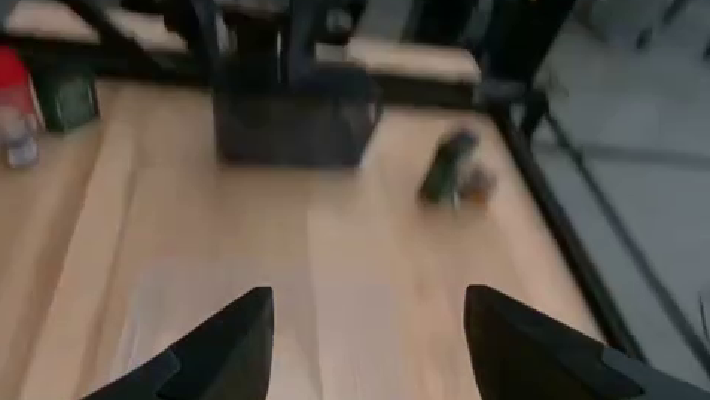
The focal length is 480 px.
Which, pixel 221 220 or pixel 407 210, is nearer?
pixel 221 220

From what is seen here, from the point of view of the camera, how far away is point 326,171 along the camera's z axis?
0.599m

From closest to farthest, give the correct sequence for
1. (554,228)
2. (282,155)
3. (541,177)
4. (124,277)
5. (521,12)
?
1. (124,277)
2. (282,155)
3. (554,228)
4. (541,177)
5. (521,12)

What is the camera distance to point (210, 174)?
1.810 ft

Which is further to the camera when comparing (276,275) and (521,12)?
(521,12)

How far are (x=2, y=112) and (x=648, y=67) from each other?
3654 mm

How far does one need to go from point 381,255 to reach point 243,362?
453 millimetres

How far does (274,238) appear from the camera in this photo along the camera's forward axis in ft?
1.664

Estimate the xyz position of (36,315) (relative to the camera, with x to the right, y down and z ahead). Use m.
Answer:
(-0.271, 0.099, 0.389)

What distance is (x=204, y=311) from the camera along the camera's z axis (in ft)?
1.408

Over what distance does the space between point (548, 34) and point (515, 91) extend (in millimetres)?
2022

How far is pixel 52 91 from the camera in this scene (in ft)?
1.660

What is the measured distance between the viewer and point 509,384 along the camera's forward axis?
8.5 centimetres

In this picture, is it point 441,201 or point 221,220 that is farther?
point 441,201

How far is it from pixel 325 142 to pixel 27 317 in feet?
1.123

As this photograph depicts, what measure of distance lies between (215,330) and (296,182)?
500 mm

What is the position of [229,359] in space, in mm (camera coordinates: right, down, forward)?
(-18, 23, 69)

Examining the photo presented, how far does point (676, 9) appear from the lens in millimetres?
3541

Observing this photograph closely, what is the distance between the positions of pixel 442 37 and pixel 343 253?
2.086 meters

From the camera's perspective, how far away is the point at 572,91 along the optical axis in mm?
2816

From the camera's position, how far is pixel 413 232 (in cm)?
56.0

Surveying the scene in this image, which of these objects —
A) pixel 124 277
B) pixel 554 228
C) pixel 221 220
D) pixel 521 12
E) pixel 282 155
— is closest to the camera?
pixel 124 277

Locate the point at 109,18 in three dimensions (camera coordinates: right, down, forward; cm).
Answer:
(-31.8, -23.5, 61.4)
